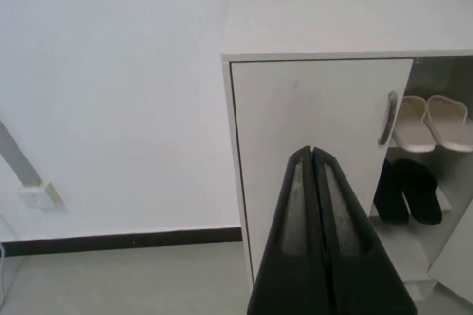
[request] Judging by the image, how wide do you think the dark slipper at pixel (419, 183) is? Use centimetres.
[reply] 8.1 cm.
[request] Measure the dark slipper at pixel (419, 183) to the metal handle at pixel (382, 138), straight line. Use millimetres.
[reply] 341 mm.
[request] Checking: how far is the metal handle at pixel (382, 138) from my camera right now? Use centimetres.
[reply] 46.7 cm.
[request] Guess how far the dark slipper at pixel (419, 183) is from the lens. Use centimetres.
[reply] 75.0 cm.
